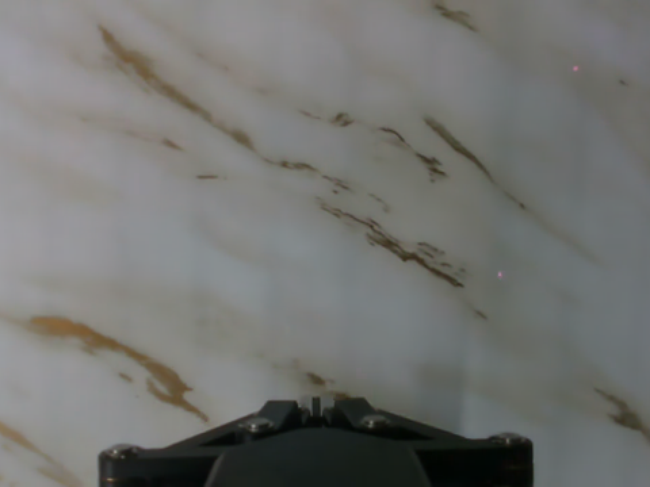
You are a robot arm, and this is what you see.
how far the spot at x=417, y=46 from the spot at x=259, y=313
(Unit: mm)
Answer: 162 millimetres
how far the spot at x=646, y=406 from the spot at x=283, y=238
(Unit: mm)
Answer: 218 millimetres
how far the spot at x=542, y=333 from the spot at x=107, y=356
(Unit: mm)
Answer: 234 millimetres
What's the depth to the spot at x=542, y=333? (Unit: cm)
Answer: 33 centimetres
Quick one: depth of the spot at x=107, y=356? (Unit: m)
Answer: 0.33 metres
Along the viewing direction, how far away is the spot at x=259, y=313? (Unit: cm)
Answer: 33 centimetres
